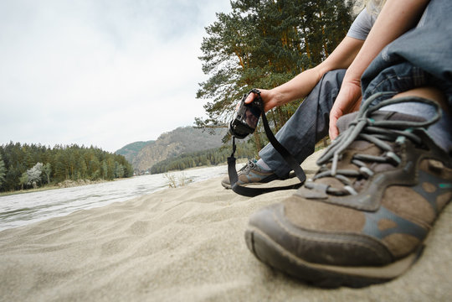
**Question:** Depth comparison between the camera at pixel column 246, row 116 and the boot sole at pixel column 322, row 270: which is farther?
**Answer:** That would be the camera.

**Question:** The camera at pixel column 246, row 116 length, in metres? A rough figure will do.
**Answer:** 0.13 metres end to end.

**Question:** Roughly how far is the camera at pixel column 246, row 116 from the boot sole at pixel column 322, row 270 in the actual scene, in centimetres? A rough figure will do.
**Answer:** About 40 centimetres.

